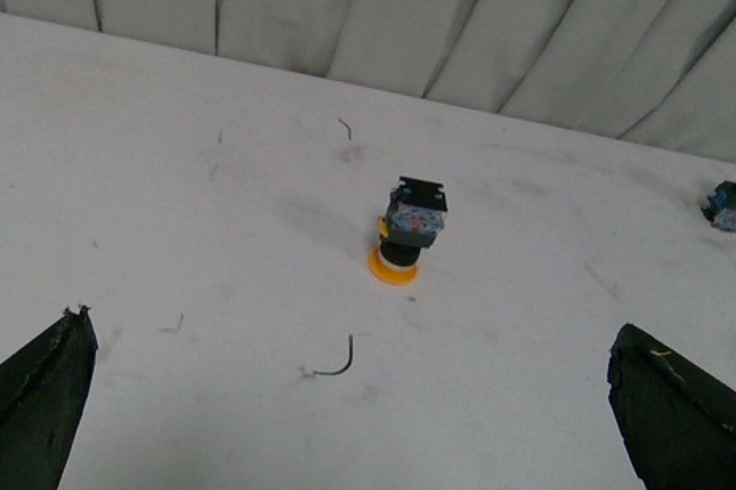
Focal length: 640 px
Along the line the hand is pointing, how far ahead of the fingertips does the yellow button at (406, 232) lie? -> Approx. 0.287 meters.
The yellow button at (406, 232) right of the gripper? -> Yep.
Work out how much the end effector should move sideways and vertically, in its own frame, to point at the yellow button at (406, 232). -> Right: 0.074 meters, down: 0.179 meters.
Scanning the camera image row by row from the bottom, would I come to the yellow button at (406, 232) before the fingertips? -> Nope.
